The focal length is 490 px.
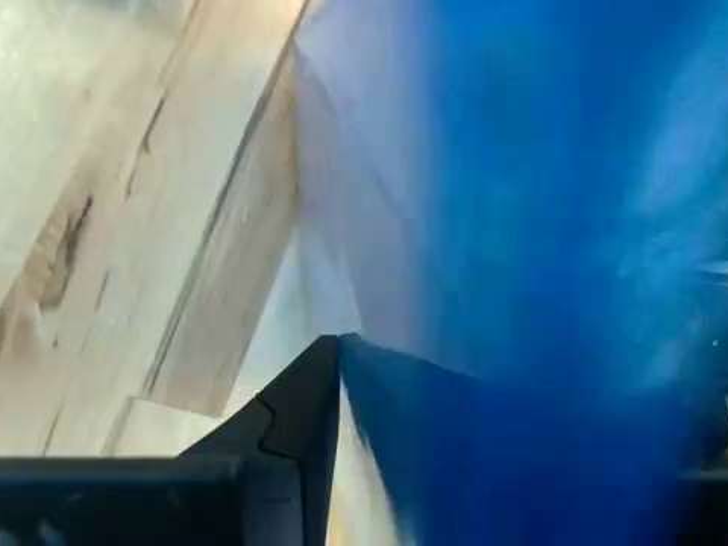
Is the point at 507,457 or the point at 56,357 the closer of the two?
the point at 507,457

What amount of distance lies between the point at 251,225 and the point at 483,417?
0.12m

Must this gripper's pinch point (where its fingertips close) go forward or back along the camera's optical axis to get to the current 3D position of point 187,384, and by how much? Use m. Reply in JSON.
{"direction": "forward", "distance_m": 0.045}

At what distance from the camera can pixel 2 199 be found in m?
0.10

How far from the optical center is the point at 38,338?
11.3 cm

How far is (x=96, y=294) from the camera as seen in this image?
0.12m

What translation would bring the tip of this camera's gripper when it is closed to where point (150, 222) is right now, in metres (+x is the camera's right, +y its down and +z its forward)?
(-0.065, -0.034, 0.025)

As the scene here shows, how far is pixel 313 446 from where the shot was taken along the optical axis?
0.06 metres

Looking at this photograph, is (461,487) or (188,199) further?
(188,199)

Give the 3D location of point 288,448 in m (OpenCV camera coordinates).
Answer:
(-0.009, 0.022, 0.060)

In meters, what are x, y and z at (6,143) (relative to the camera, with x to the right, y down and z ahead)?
(-0.077, -0.028, 0.101)

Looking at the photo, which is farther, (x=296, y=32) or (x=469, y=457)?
(x=296, y=32)

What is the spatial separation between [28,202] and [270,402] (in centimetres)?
7.9

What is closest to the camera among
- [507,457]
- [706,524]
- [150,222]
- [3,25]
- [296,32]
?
[706,524]

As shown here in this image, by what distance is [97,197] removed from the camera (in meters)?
0.12

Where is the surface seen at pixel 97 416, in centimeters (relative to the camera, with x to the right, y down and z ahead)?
(-7.2, 3.9, 12.9)

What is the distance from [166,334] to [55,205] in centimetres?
4.9

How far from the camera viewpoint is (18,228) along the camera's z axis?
10.5cm

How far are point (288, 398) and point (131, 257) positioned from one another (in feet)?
0.26

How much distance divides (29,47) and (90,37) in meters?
0.01

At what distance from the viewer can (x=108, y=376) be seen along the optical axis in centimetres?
13.0

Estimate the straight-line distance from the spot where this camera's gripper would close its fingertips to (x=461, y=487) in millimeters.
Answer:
36

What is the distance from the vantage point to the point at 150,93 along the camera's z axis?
0.13 meters

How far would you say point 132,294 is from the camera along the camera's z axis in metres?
0.13

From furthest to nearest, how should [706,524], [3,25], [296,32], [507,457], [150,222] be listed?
1. [296,32]
2. [150,222]
3. [3,25]
4. [507,457]
5. [706,524]

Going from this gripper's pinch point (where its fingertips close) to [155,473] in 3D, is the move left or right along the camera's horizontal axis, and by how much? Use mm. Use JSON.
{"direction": "left", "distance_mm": 20}

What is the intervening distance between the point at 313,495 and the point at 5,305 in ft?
0.29
